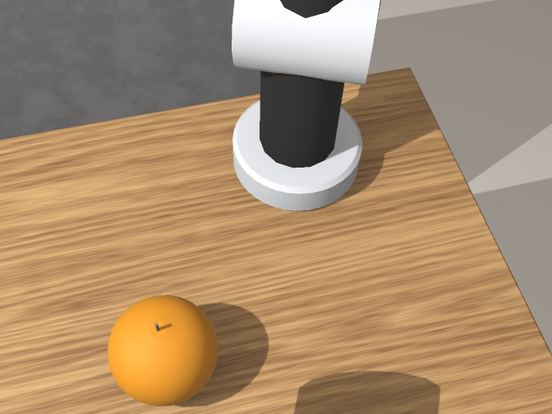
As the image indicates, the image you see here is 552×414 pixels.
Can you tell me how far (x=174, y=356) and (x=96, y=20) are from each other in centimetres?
39.8

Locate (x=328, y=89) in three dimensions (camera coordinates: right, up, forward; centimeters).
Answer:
(4.1, 9.0, 54.5)

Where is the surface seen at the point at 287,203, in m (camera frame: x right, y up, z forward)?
(0.010, 0.003, 0.624)

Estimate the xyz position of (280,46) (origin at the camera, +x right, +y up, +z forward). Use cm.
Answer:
(0.3, 11.1, 49.1)

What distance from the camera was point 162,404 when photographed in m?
0.505

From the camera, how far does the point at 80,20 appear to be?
2.378ft

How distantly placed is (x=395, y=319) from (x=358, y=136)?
168 millimetres

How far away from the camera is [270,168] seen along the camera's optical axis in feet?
2.030

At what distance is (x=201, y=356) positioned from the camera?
49.9cm

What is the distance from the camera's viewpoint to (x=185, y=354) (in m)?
0.490

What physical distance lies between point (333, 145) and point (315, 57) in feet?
0.470

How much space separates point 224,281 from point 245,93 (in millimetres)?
349

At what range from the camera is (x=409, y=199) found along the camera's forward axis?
2.126 feet

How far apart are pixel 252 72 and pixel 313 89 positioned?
330mm

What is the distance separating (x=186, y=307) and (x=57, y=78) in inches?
15.22

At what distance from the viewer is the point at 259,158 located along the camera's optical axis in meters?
0.624

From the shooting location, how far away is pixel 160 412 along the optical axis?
53.6cm

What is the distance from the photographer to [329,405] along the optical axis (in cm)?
54.2
